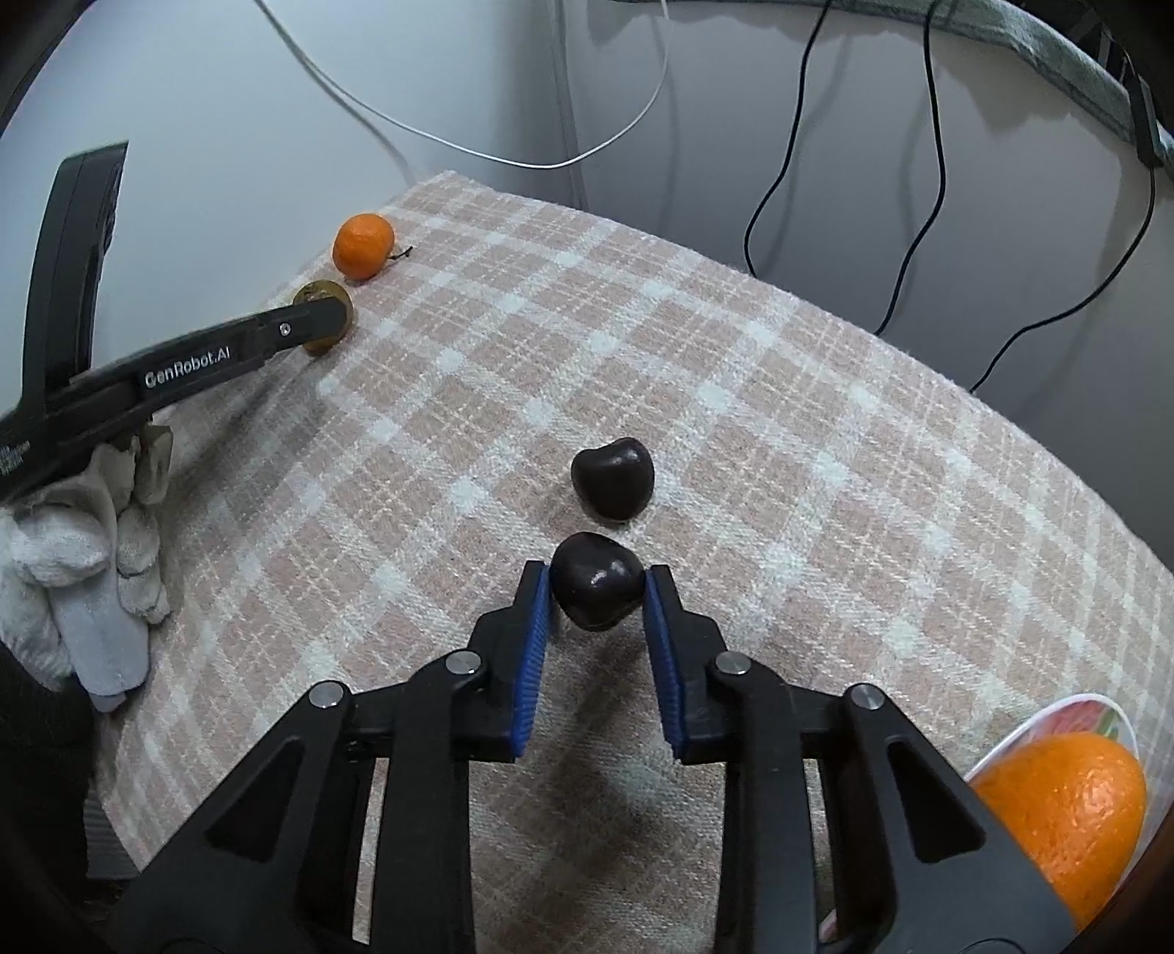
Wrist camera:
[request] In a 1x2 grid whose cells are indexed by increasing x, which cell contains the small orange at (362, 246), column 1 or column 0?
[A] column 1
[B] column 0
[reply] B
[request] Which direction word would guide someone correctly about where the dark plum-like fruit at (596, 591) is relative to the small orange at (362, 246), right or left?
[A] left
[B] right
[reply] B
[request] If this were one lens of a stereo pair, which would show the smaller disparity between left and right images: the dark plum-like fruit at (596, 591) or the small orange at (362, 246)?
[A] the small orange
[B] the dark plum-like fruit
[reply] A
[request] Scanning the photo from top to bottom, which of the small orange at (362, 246) or the dark plum-like fruit at (596, 591) would you reach first?
[A] the dark plum-like fruit
[B] the small orange
[reply] B
[request] Using a camera frame where z increases straight out from the lens, is the z value of the small orange at (362, 246) larger than that of the dark plum-like fruit at (596, 591)?
[A] yes
[B] no
[reply] A
